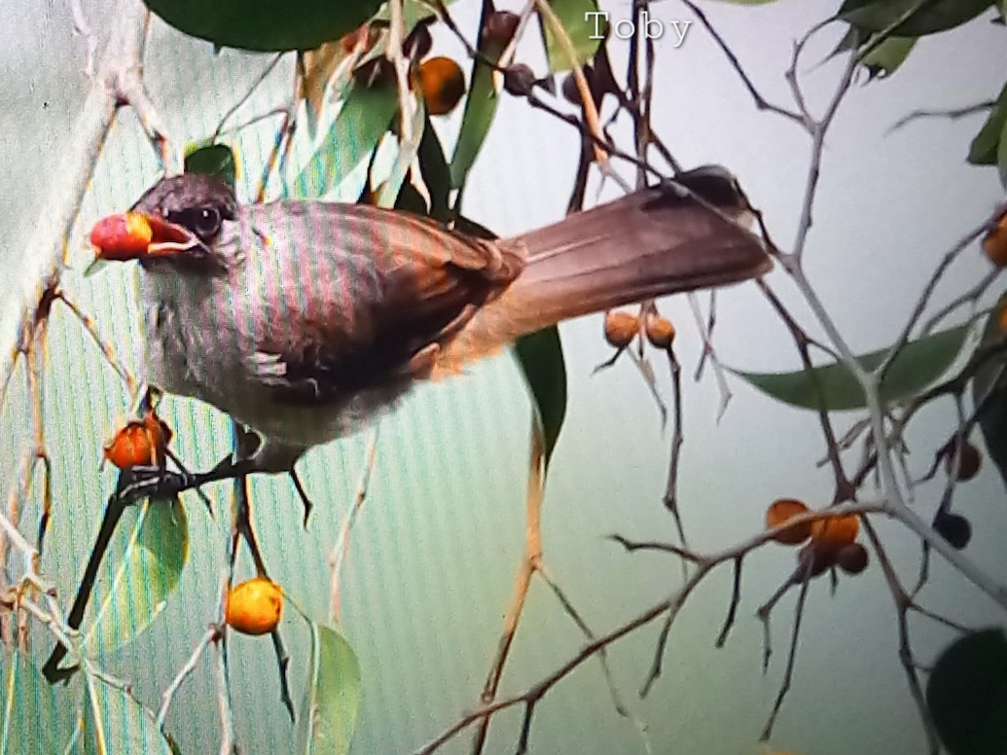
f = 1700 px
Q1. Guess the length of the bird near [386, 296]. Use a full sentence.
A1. From one end to the other, the bird near [386, 296] is roughly 7.1 inches.

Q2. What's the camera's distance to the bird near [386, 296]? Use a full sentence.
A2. From the viewpoint of this photo, the bird near [386, 296] is 19.2 inches away.

